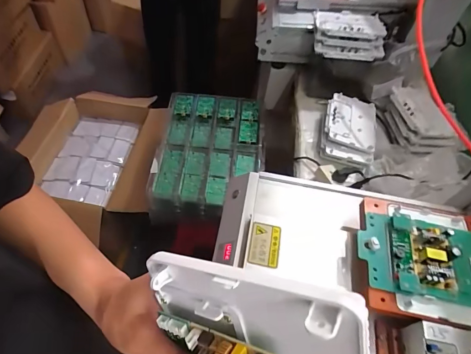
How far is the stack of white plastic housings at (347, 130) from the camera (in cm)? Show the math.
Edge pixels: (344, 95), (345, 165)
Physical size ≈ 19.9 cm
Size in the image = √((345 - 344)² + (165 - 95)²) = 70 px
Focal length ≈ 310 px
Depth = focal length × physical size / size in the image = 310 × 19.9 / 70 = 88.1 cm
